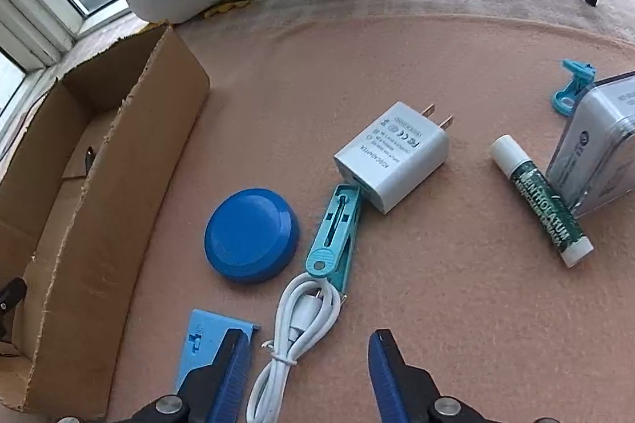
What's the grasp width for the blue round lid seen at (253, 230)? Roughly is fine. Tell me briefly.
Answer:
Just about 5 centimetres.
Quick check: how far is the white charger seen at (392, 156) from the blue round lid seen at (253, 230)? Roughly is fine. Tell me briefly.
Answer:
It comes to 8 centimetres.
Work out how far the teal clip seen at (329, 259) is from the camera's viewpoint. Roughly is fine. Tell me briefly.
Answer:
Roughly 14 centimetres.
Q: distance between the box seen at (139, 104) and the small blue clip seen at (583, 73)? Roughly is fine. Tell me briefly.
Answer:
My estimate is 25 centimetres.
